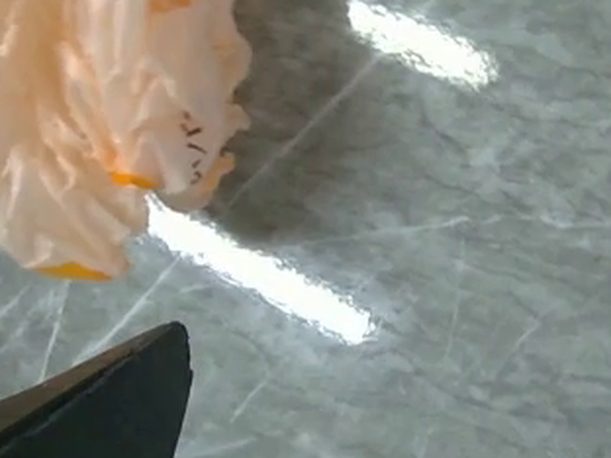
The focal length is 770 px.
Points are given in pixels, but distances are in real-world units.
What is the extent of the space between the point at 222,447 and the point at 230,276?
87 mm

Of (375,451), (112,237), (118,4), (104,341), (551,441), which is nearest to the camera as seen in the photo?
(118,4)

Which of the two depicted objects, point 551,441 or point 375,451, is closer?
point 551,441

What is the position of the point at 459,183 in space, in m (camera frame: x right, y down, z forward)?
(0.071, -0.021, 0.349)

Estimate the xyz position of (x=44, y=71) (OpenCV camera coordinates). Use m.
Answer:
(-0.087, -0.053, 0.280)

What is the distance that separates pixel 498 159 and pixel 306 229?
99 millimetres

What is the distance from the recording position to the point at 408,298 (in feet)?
1.180

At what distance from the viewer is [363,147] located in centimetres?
36.5

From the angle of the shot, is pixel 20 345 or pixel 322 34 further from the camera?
pixel 20 345

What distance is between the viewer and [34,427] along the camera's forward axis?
0.336ft

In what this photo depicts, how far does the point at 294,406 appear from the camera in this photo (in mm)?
384

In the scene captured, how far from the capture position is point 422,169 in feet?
1.165

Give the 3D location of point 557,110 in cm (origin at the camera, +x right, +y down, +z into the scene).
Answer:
(11.1, -5.3, 33.0)

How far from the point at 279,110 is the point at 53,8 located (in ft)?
0.411

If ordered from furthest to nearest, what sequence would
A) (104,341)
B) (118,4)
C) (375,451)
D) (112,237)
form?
(104,341) > (375,451) > (112,237) > (118,4)

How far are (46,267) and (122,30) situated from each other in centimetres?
9.4

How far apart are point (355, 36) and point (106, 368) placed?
0.882 feet

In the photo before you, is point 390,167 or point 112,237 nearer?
point 112,237

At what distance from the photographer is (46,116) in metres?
0.283

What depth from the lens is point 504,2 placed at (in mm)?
338

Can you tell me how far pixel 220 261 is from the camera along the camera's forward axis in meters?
0.396

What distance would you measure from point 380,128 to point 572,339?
0.132 m

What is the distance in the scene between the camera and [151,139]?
0.892ft
